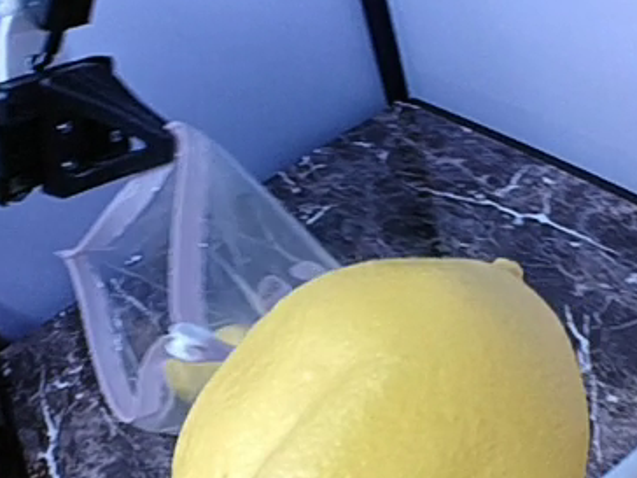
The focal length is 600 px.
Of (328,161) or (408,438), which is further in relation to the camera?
(328,161)

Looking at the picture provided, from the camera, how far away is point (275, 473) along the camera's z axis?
6.8 centimetres

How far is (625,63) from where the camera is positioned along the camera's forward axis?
561 mm

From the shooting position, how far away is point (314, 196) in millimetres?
786

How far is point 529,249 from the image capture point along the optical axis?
0.61 meters

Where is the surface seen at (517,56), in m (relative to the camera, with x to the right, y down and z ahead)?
(0.247, -0.227, 0.697)

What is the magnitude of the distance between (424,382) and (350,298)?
1.7 cm

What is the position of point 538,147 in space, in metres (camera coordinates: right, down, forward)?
(0.293, -0.121, 0.757)

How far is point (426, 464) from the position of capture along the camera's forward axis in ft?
0.22

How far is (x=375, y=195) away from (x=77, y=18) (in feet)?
1.68

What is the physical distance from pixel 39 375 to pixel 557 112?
0.72 meters

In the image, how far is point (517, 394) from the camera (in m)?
0.07

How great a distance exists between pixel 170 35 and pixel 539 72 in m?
0.47

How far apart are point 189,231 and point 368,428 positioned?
0.19 meters

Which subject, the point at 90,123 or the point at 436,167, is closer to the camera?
the point at 90,123

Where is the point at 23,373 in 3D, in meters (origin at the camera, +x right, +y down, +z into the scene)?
(-0.370, 0.170, 0.678)

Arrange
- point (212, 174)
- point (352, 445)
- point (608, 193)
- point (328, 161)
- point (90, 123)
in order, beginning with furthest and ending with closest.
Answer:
1. point (328, 161)
2. point (608, 193)
3. point (90, 123)
4. point (212, 174)
5. point (352, 445)

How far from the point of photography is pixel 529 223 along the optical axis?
0.64 meters

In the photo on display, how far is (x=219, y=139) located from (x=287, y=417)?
782 millimetres

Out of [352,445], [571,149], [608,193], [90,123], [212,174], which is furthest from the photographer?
[571,149]

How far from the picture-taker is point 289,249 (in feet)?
0.95

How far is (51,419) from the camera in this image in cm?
61.1
